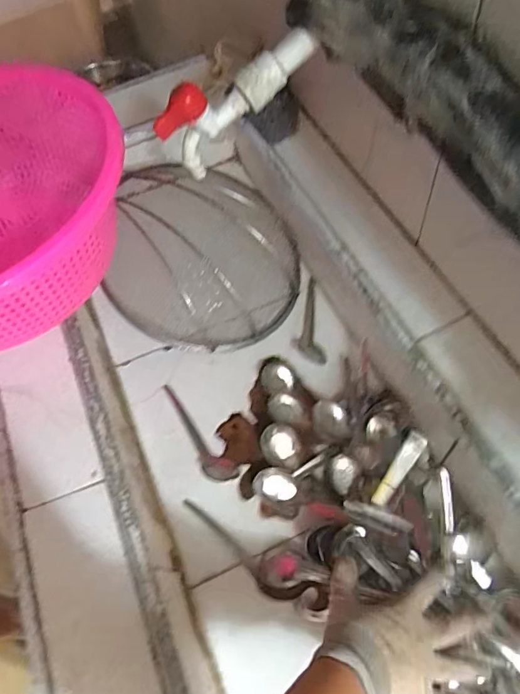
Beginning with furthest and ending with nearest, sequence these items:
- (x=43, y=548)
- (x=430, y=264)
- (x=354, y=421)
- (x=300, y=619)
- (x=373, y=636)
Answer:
(x=354, y=421) → (x=430, y=264) → (x=300, y=619) → (x=43, y=548) → (x=373, y=636)

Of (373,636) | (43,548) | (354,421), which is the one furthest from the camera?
(354,421)

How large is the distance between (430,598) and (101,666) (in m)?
0.300

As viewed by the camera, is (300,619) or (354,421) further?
(354,421)

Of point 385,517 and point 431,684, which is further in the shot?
point 385,517

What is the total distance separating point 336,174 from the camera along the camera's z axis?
0.646m

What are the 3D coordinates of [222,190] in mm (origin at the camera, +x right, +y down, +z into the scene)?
(-50, -211, 661)

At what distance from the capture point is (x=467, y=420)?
46.4 centimetres

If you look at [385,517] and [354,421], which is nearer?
[385,517]

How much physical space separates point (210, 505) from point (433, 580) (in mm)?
248

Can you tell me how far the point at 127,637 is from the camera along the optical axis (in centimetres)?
42.2

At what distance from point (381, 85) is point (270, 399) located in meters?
0.359

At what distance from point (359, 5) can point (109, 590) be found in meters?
0.539

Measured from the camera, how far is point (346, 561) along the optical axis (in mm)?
490

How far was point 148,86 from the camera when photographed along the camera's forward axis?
75.3 centimetres

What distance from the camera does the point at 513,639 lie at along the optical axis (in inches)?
17.89

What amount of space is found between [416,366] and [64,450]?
36.7 centimetres

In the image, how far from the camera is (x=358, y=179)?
2.082 ft

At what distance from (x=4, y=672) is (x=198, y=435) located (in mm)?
705

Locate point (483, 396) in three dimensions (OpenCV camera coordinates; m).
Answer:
(0.216, 0.047, 0.472)

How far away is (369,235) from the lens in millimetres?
588

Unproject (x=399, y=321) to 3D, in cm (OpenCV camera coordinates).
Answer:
(15.2, -2.8, 53.4)

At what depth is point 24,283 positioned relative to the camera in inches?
17.50
